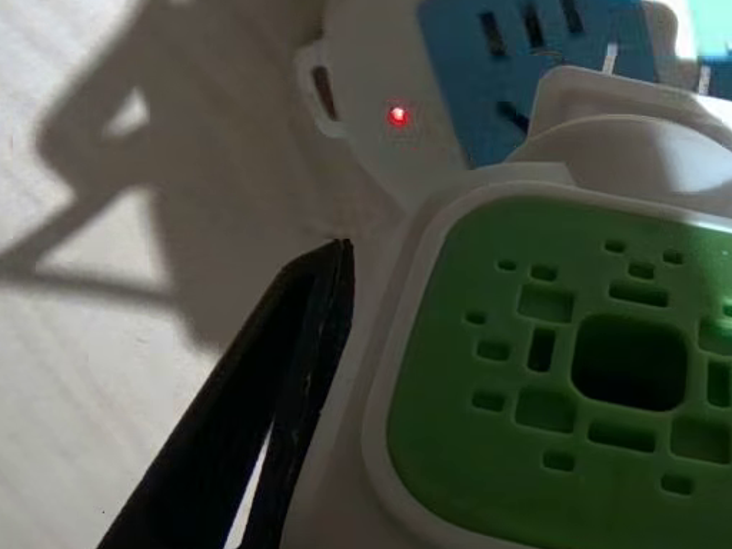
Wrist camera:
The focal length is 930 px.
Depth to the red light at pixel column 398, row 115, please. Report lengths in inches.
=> 6.8in from the camera.
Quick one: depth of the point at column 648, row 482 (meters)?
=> Roughly 0.071m from the viewpoint.
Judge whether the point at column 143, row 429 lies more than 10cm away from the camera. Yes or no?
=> Yes
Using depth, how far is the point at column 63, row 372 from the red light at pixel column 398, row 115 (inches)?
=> approx 4.8in
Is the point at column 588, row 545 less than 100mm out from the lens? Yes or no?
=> Yes
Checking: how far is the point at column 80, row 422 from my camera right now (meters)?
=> It's about 0.252m away.
